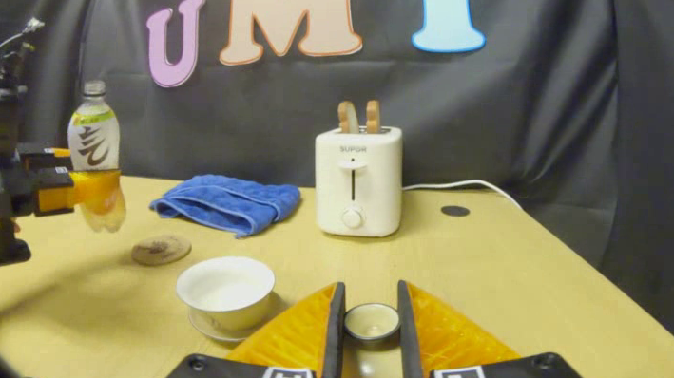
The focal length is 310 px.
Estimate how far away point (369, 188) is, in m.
0.453
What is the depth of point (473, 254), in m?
0.404
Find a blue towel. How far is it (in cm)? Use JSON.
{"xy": [233, 204], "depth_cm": 50.1}
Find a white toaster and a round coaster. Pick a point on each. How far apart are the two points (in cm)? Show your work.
White toaster: at (359, 159), depth ≈ 44.5 cm
Round coaster: at (161, 249), depth ≈ 36.0 cm
Offset in the image plane ≈ 33.0 cm
Depth offset = 44.5 − 36.0 = 8.5 cm
Distance = √(offset in the image plane² + depth offset²) = √(33.0² + 8.5²) = 34.1 cm
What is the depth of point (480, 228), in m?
0.496
